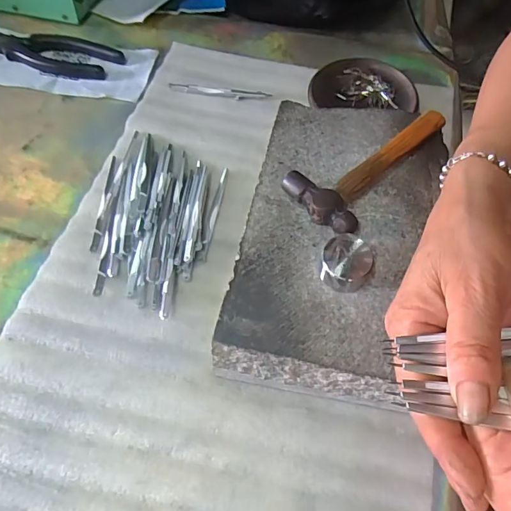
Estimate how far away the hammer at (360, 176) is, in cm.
34.3
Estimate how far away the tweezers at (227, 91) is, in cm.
45.7
